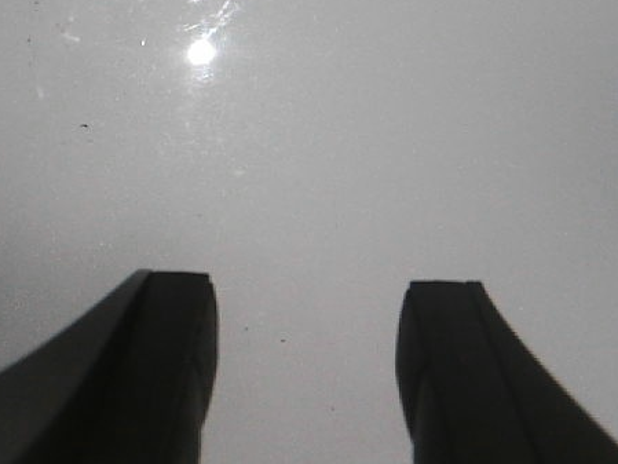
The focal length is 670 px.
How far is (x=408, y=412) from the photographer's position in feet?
0.355

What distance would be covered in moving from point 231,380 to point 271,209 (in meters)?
0.072

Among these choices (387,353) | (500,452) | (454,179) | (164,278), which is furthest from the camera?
(454,179)

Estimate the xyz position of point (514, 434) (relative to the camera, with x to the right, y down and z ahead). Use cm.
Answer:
(2.4, 2.3, 8.1)

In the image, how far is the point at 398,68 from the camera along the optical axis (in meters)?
0.317

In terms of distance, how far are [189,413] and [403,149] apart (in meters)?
0.231

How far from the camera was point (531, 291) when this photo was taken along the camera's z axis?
292mm

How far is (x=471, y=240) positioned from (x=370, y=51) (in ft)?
0.333

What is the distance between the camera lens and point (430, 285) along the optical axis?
0.370 feet

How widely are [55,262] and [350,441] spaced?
5.49 inches

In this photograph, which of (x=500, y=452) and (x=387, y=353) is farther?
(x=387, y=353)

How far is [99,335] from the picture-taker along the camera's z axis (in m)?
0.094

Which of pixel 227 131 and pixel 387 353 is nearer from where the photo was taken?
pixel 387 353

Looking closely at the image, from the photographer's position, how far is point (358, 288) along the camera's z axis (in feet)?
0.945

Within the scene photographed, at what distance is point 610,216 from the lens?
0.302m

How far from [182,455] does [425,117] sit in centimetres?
25.0

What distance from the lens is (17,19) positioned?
31.3cm

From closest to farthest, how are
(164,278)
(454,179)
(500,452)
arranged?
(500,452)
(164,278)
(454,179)

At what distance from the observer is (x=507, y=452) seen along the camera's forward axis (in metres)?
0.078

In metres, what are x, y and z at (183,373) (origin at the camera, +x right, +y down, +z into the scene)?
(-0.017, 0.019, 0.092)

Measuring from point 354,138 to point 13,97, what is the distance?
0.509 feet

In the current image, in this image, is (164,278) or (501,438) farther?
(164,278)

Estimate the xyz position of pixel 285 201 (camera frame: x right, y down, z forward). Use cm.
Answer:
(-1.0, -1.3, 29.6)
